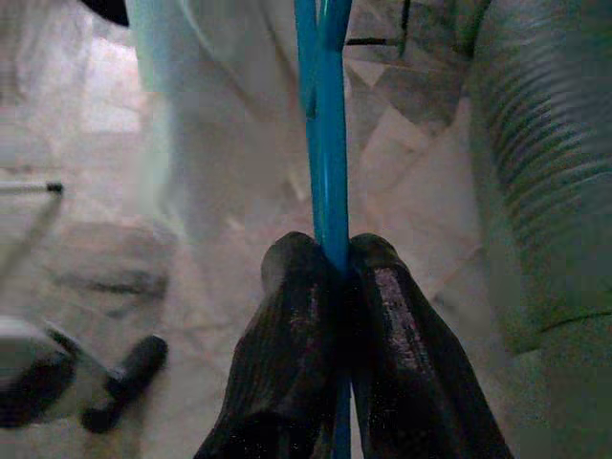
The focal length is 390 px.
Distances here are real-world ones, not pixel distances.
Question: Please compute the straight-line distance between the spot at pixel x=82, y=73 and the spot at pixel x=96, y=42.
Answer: ~124 mm.

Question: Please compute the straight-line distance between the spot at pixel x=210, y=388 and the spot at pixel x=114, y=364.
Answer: ~198 mm.

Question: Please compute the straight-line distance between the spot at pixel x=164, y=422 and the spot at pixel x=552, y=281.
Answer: ~643 mm.

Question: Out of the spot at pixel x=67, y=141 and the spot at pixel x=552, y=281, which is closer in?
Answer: The spot at pixel x=552, y=281.

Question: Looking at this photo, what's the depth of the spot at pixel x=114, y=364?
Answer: ~718 mm.

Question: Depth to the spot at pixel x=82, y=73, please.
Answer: ~1047 mm.

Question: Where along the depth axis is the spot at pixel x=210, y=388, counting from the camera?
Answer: ~686 mm.

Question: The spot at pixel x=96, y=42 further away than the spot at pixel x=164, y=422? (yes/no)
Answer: Yes.

